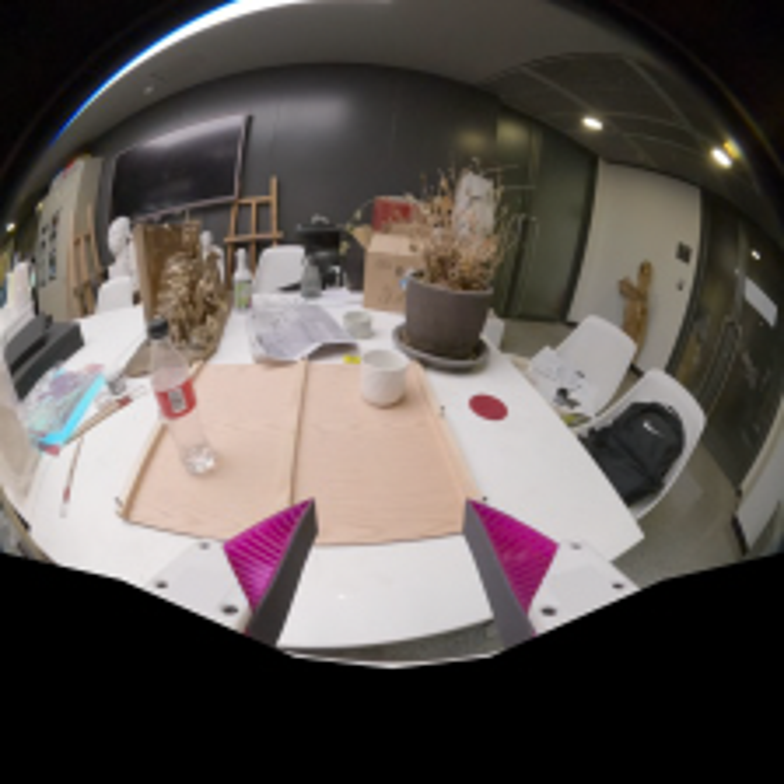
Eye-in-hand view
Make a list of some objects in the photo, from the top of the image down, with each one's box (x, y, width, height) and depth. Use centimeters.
- wooden easel: [224, 175, 60, 112]; 213.4 cm
- cardboard box: [364, 234, 60, 78]; 95.4 cm
- white chair: [252, 245, 52, 49]; 180.0 cm
- clear plastic bottle: [234, 248, 18, 64]; 90.1 cm
- clear plastic bottle: [301, 256, 21, 42]; 106.5 cm
- brown plant pot: [406, 276, 88, 84]; 70.2 cm
- white cup: [343, 312, 28, 28]; 82.1 cm
- white chair: [556, 315, 81, 98]; 126.9 cm
- clear plastic bottle: [147, 318, 70, 158]; 30.5 cm
- white cup: [360, 350, 50, 56]; 54.9 cm
- red round coaster: [469, 396, 39, 24]; 64.3 cm
- black backpack: [581, 402, 105, 102]; 75.5 cm

